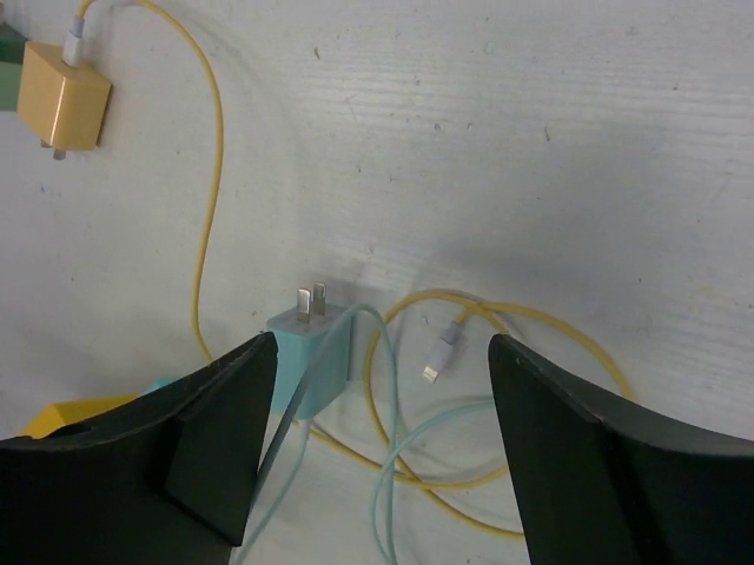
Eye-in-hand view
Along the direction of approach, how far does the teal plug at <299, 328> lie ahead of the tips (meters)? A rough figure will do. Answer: 0.04 meters
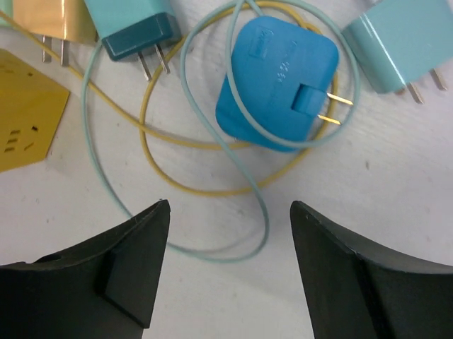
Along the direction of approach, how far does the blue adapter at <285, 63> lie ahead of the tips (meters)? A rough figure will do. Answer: 0.06 meters
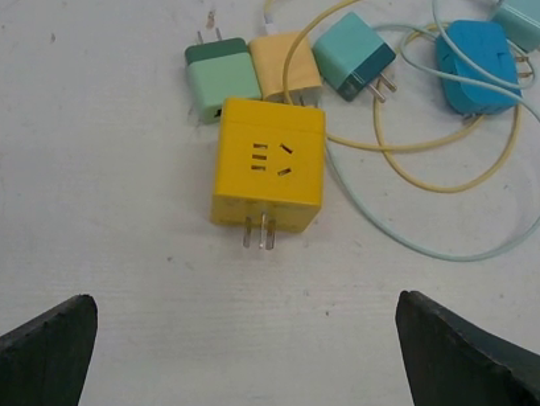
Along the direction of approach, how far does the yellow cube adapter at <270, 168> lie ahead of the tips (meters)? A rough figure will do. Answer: 0.12 meters
